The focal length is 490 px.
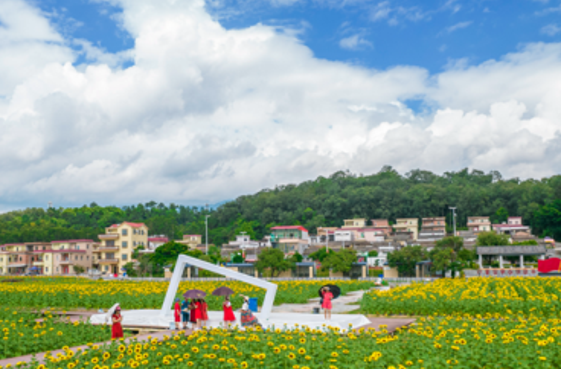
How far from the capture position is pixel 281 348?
24.4 feet

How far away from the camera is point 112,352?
7392 millimetres

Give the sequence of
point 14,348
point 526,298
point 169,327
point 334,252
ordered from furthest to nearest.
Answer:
point 334,252 > point 526,298 > point 169,327 > point 14,348

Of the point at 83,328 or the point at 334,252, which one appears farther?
the point at 334,252

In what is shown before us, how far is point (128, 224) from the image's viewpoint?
7676 centimetres

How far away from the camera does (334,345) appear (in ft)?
26.4

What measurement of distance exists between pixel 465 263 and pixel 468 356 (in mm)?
47547

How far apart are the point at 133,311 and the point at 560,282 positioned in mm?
20836

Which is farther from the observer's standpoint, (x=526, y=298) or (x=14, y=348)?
(x=526, y=298)

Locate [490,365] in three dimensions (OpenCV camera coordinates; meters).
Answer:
(2.90, 2.58, 7.36)

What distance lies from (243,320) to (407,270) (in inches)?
1866

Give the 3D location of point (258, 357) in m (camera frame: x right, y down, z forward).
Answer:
(-0.31, 2.30, 6.42)

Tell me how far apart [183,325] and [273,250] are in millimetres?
39986

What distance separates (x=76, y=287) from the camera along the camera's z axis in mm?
28275

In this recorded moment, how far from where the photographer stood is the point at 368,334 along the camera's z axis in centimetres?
999

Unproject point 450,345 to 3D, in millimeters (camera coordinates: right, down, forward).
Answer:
(2736, 2678, 8496)

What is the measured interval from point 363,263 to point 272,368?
60.6 meters

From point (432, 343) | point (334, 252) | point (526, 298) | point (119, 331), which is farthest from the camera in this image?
point (334, 252)

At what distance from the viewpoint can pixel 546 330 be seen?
9.88 m

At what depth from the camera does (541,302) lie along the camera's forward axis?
18758 millimetres

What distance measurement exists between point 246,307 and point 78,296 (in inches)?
438

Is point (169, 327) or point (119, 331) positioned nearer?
point (119, 331)

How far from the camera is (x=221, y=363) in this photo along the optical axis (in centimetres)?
649
